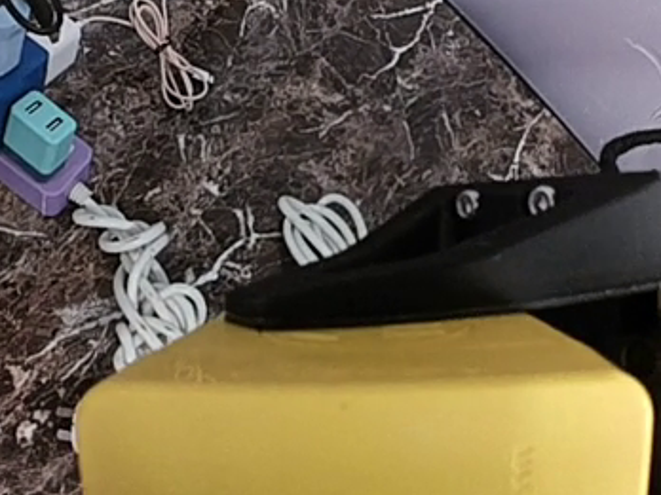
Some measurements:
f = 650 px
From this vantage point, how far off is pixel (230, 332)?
3.7 in
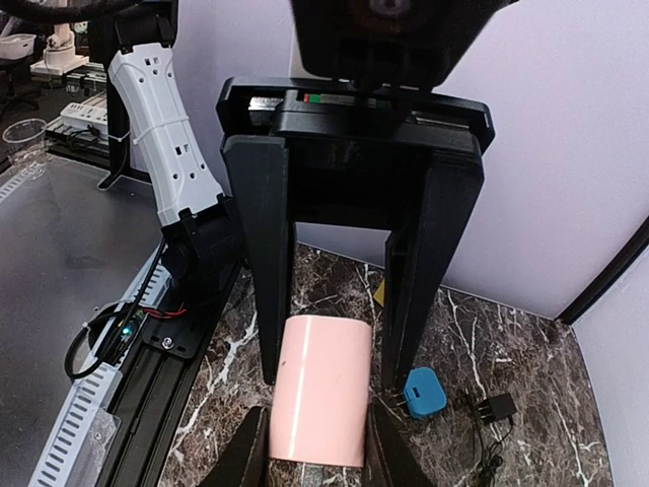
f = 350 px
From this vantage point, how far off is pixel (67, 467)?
9.4 in
